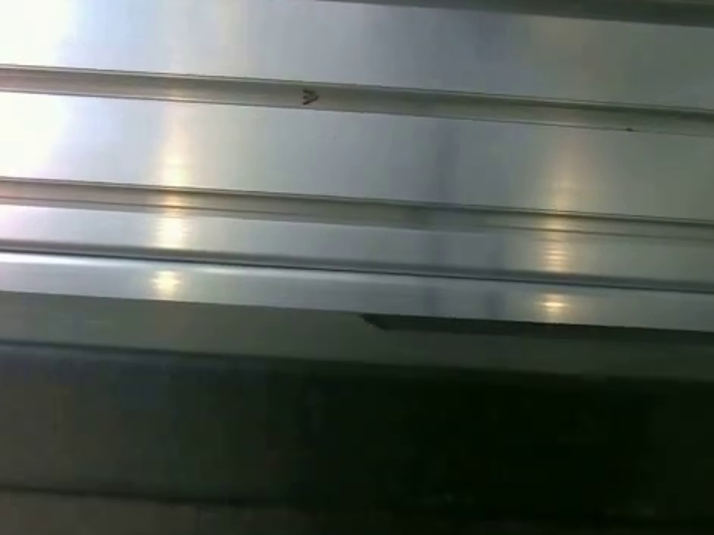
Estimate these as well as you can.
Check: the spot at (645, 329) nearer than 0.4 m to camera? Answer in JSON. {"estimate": true}
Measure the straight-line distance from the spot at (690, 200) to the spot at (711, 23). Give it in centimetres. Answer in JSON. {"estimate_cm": 6.3}
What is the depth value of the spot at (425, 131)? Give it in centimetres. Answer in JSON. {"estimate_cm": 21.4}
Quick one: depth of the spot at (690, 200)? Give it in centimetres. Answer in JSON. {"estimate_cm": 21.9}
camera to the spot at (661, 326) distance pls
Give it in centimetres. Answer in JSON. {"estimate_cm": 21.6}
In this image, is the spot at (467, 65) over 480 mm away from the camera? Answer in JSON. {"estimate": false}
